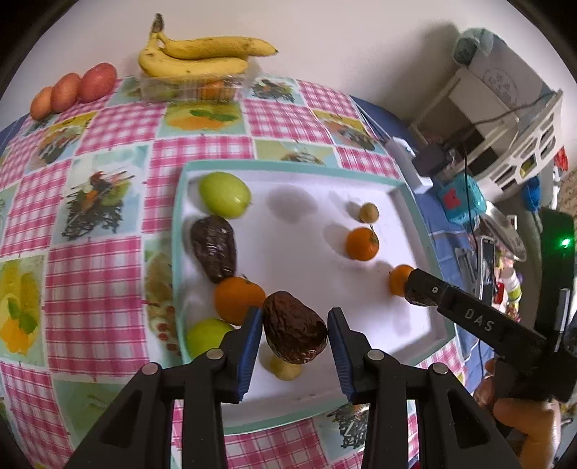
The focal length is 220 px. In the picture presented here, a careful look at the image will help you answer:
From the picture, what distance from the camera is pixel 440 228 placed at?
32.8 centimetres

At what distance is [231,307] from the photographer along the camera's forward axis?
0.144 meters

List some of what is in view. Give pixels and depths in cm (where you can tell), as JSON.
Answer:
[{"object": "white tray", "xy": [411, 220], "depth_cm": 28.0}, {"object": "checked tablecloth", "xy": [94, 253]}, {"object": "yellowish fruit", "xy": [285, 368], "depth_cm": 15.1}, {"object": "dark wrinkled avocado", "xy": [294, 332], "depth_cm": 11.0}]

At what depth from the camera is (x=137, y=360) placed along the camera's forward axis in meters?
0.130

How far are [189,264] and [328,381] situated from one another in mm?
160

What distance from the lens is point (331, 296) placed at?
20.7 centimetres

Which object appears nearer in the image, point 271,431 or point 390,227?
point 271,431

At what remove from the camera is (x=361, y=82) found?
40.0 cm

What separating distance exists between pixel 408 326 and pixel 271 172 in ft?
0.769

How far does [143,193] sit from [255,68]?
24.9 cm

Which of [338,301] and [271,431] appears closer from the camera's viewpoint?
[271,431]

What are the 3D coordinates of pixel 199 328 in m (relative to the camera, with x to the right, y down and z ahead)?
(-0.061, 0.049, 0.132)

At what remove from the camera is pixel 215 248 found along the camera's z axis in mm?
162

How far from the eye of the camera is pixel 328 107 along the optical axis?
1.194ft

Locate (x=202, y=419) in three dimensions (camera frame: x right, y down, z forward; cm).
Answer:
(-2.4, 4.5, 4.4)

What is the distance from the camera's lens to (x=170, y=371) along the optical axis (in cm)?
6.6

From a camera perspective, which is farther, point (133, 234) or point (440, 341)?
point (440, 341)

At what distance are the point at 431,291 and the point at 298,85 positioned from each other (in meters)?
0.442
